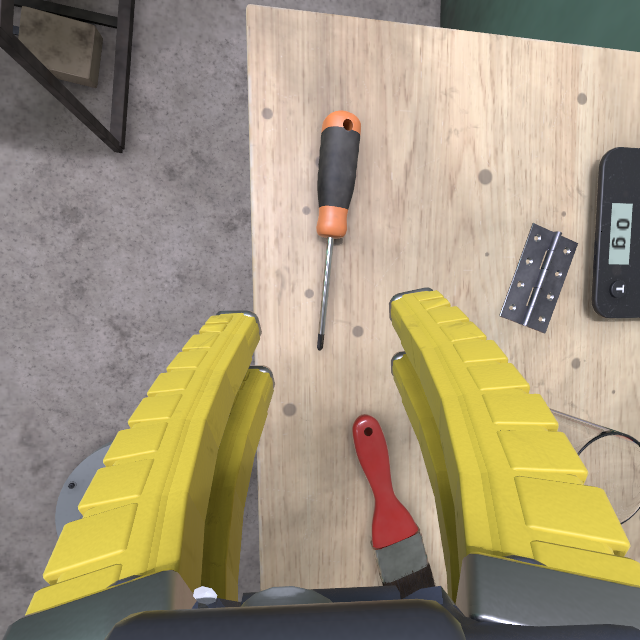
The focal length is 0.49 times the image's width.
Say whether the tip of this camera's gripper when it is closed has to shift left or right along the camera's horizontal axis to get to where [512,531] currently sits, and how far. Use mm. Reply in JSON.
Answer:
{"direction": "right", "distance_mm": 28}

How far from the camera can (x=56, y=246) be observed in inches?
41.98

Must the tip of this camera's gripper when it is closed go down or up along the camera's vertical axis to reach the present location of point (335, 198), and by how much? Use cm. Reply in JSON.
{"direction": "up", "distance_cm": 11.5}

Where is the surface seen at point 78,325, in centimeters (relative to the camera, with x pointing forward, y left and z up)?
(109.4, 81.1, -1.8)

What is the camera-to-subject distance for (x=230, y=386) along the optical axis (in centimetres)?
10.9

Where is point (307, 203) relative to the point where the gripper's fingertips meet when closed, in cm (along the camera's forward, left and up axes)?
(14.9, 1.5, 11.9)

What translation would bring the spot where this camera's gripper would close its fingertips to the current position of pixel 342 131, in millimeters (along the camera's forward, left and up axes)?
(118, -15, 166)

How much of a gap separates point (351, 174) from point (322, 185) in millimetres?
26

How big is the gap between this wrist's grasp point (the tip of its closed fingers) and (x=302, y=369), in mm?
165

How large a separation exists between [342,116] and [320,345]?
192 millimetres

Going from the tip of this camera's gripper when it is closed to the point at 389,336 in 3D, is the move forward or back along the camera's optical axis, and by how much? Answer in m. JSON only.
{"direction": "forward", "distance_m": 0.171}

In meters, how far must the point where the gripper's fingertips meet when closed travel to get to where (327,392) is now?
0.175

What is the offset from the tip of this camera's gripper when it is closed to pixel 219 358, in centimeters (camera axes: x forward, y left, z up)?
(-3.5, 3.8, 0.0)

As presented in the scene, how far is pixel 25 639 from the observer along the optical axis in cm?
4.8

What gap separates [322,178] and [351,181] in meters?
0.025

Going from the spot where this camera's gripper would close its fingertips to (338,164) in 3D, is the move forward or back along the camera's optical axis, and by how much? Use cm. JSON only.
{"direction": "forward", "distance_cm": 12.1}

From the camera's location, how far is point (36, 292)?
3.502 ft

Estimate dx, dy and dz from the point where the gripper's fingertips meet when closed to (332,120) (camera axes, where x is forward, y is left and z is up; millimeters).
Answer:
(117, -7, 174)

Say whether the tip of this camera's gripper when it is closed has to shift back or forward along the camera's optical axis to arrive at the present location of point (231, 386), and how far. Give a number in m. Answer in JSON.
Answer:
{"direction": "back", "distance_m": 0.037}

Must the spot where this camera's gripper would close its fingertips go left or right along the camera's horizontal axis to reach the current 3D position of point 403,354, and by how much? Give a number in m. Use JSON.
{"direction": "right", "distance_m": 0.034}
